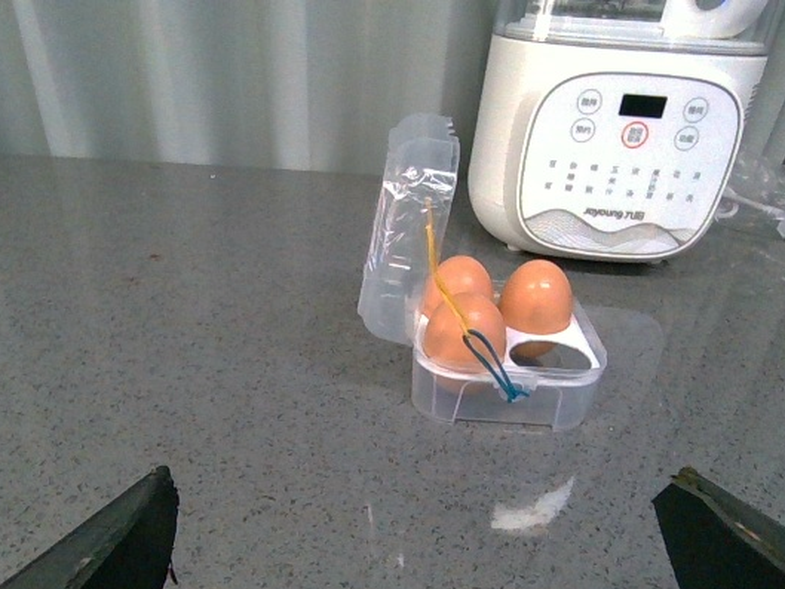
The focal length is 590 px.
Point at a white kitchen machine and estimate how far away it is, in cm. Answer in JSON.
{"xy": [618, 103], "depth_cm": 41.8}
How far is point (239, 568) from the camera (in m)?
0.232
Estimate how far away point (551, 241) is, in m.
0.473
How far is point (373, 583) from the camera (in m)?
0.229
